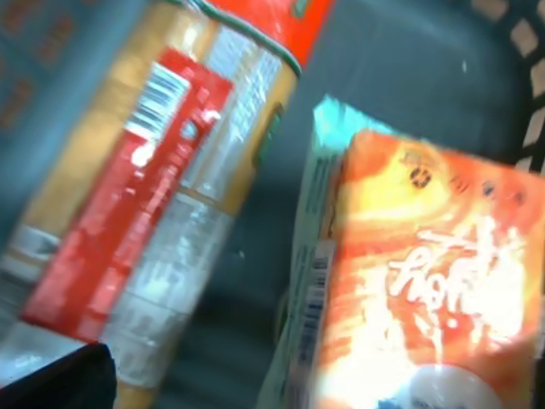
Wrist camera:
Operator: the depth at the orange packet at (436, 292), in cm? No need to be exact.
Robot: around 9 centimeters
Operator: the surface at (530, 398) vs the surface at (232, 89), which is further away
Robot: the surface at (232, 89)
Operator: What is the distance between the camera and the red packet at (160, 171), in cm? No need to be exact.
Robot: around 19 centimeters
